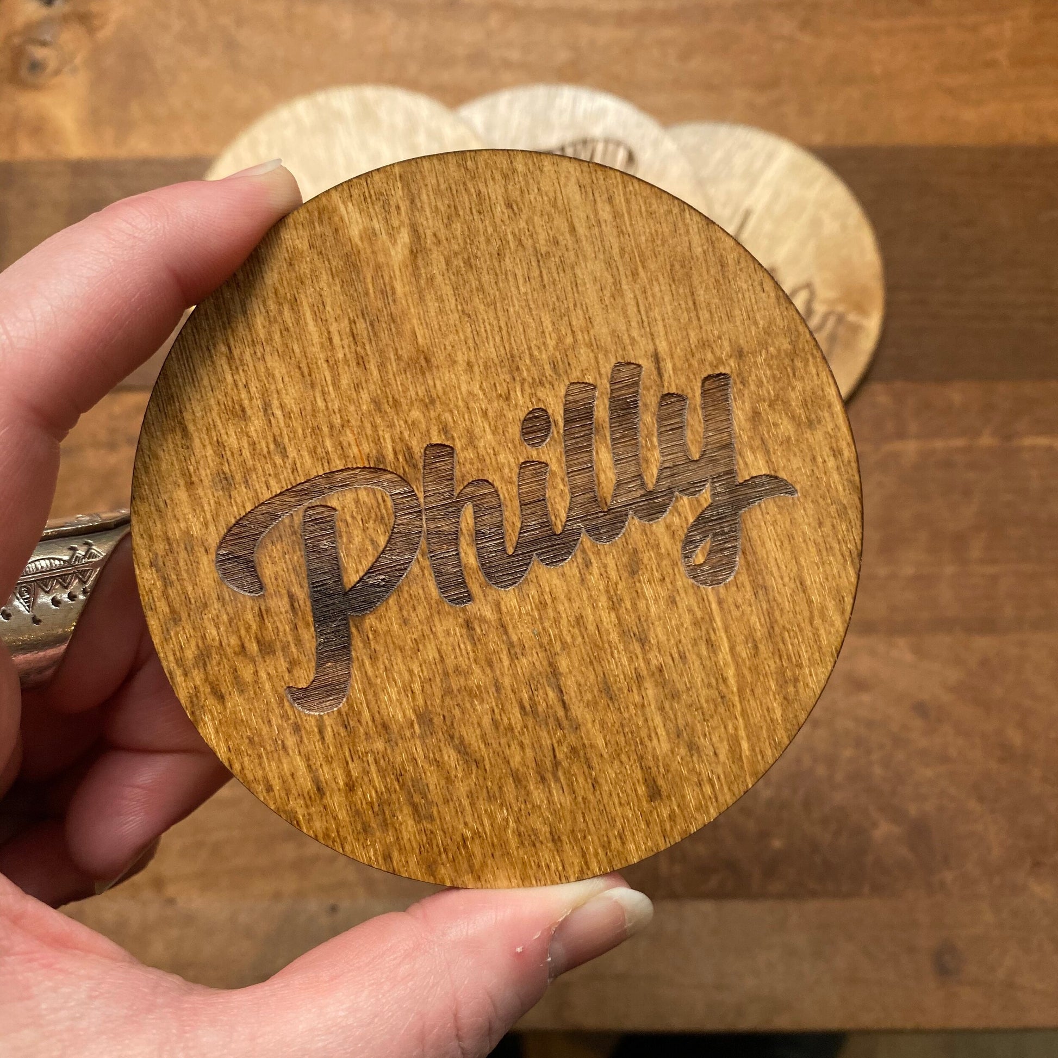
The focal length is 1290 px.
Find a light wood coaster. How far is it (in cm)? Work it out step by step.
Location: (497, 522)
Edges: (445, 156), (545, 881)
Apparent size = √((545 − 445)² + (881 − 156)²) = 732 px
Real size ≈ 9.4 cm
Distance from the camera = focal length × real size / apparent size = 1290 × 9.4 / 732 = 16.6 cm
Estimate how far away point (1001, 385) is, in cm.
24.0
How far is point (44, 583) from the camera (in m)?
0.197
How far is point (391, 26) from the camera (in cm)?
24.6
